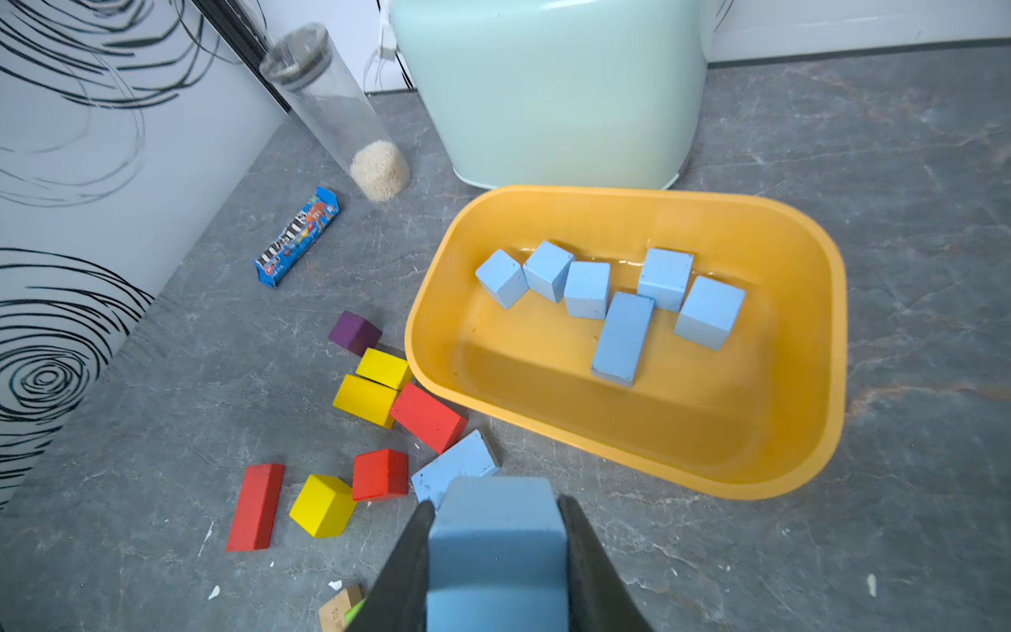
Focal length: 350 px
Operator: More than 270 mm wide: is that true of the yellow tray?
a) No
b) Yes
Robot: a
